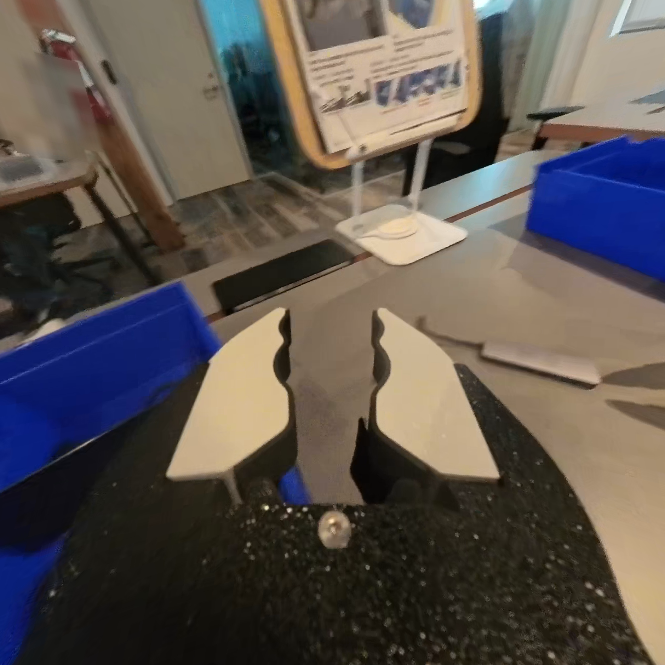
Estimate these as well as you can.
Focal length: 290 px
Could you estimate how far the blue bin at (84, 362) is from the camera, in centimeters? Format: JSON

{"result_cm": 31}

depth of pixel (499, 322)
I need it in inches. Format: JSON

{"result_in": 14}

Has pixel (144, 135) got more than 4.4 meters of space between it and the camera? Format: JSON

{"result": false}

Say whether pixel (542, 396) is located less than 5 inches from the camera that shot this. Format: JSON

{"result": false}

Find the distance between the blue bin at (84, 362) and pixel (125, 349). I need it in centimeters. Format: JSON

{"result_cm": 4}

